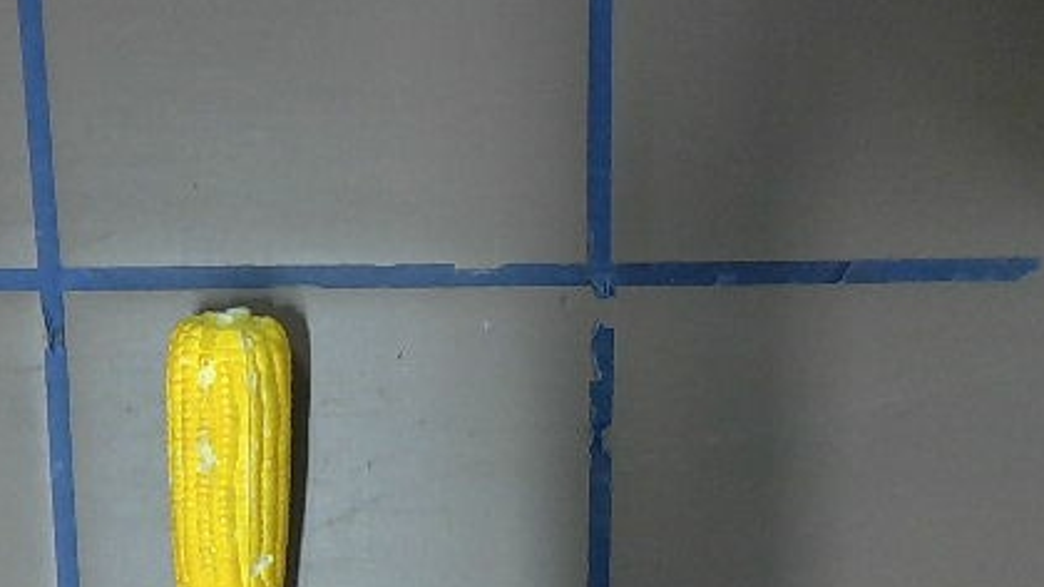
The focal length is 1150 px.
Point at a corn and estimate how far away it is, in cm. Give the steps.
Pixel: (229, 376)
Edge pixels: (172, 521), (287, 521)
Size in the image = 287 - 172 = 115 px
Physical size ≈ 4.8 cm
Depth = focal length * physical size / size in the image = 1150 * 4.8 / 115 = 48.0 cm
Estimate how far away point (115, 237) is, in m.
0.51
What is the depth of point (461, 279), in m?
0.50
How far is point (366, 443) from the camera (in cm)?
51.7
